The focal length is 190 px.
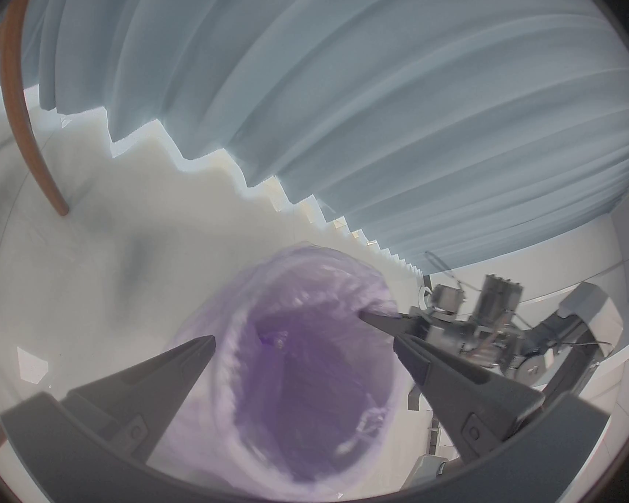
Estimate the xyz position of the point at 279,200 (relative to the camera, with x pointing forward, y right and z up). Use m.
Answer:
(0.711, -0.132, 0.197)

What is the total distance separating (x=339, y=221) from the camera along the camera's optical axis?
991mm

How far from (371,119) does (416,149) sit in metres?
0.207

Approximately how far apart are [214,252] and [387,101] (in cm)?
58.1

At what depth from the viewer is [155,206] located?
362mm

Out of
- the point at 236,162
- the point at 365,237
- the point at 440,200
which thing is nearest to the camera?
the point at 236,162

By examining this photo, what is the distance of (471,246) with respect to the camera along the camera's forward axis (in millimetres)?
1302

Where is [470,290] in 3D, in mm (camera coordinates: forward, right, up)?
(1847, 1817, -457)

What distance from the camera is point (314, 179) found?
0.590 m

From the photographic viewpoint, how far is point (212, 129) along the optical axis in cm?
36.4

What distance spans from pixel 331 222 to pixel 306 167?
401mm

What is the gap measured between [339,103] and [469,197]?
73.7 centimetres

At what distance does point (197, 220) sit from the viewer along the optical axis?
1.445ft

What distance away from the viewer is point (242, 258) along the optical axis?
522mm

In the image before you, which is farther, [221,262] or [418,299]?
[418,299]

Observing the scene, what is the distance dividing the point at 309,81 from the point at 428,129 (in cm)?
29.9

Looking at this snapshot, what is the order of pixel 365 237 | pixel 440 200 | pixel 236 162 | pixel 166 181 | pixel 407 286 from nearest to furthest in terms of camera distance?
1. pixel 166 181
2. pixel 236 162
3. pixel 440 200
4. pixel 365 237
5. pixel 407 286

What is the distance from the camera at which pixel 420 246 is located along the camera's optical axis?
1.291 metres

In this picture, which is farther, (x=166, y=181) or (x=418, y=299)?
(x=418, y=299)

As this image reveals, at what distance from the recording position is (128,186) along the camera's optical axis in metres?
0.315

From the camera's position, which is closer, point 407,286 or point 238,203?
point 238,203

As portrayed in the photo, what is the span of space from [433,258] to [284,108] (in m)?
1.731

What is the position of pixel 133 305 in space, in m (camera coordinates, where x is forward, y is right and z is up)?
(0.288, -0.373, -0.117)
